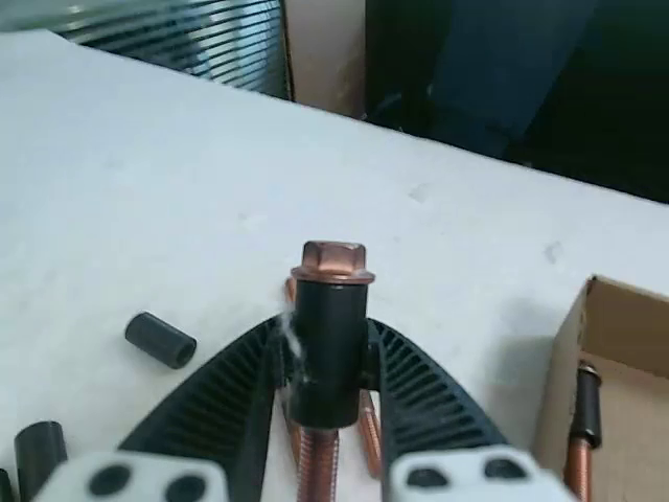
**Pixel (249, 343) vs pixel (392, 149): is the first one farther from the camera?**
No

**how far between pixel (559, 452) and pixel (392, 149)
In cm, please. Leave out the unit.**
39.8

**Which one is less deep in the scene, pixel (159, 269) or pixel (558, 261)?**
pixel (159, 269)

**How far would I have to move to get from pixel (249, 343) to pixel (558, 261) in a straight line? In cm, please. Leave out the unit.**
33.2

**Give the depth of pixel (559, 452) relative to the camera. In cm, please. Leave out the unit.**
20.0

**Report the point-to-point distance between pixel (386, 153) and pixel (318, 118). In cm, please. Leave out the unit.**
12.2

